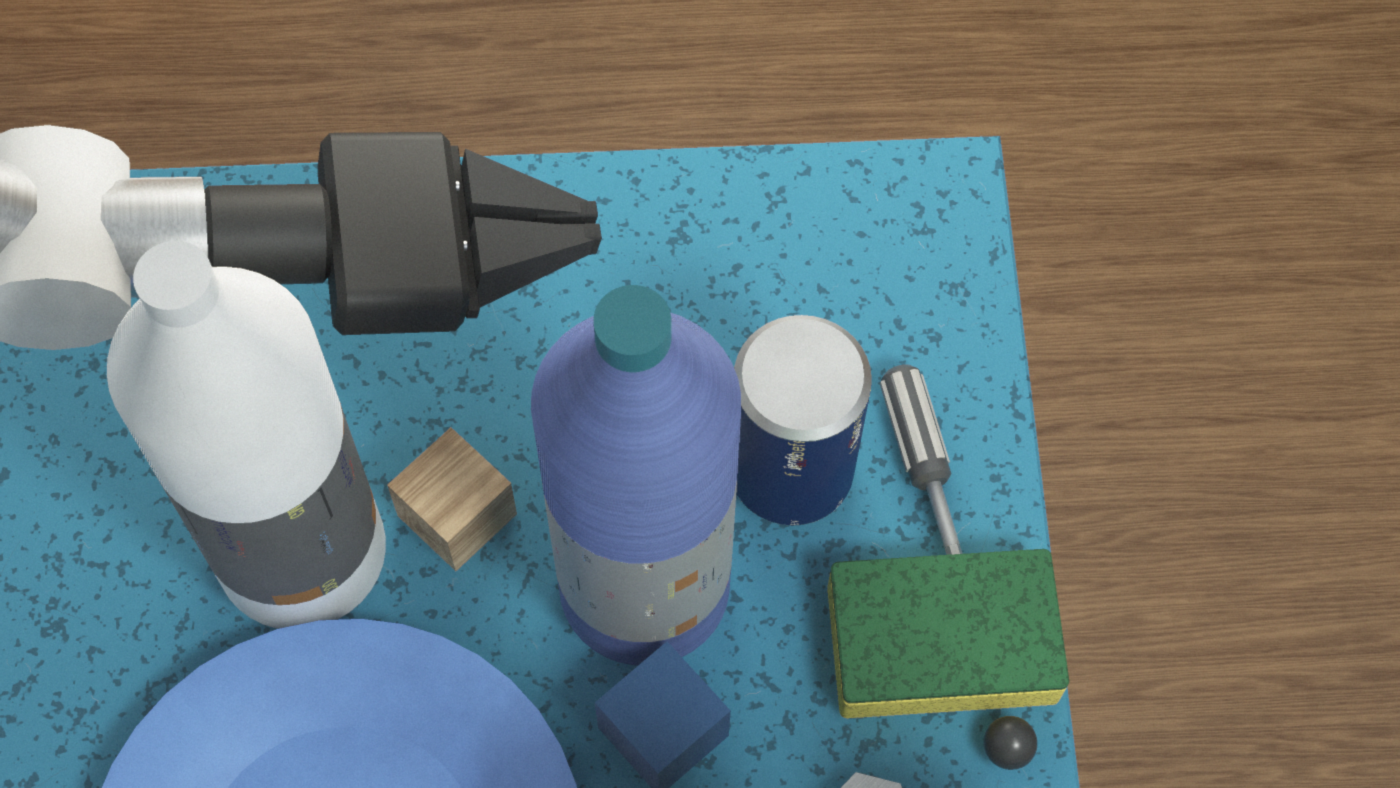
The image puts the spot at x=1223, y=443 at a depth of 2.04 m.
The spot at x=1353, y=667 sits 1.95 m from the camera.
The cube at x=663, y=718 appears at a camera distance of 1.04 m.
The camera sees the spot at x=672, y=679 at a depth of 1.05 m.
The screwdriver at x=920, y=443 lies at roughly 1.13 m from the camera.
